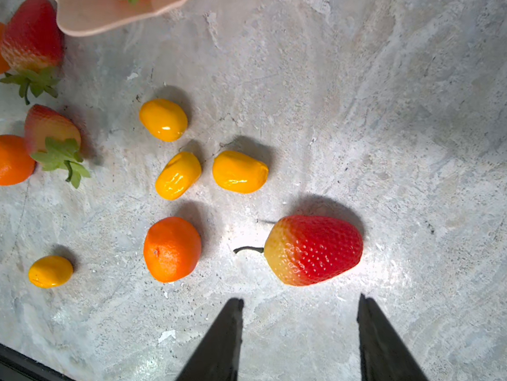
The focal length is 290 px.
With x increasing to the right across the image, is the x-coordinate of the tangerine located at [173, 239] greater than that of the red-and-yellow strawberry located at [52, 134]?
Yes.

If you cropped inward from the right edge of this photo, which would be cut off first, the tangerine located at [173, 239] or the red-and-yellow strawberry located at [52, 134]?
The tangerine.

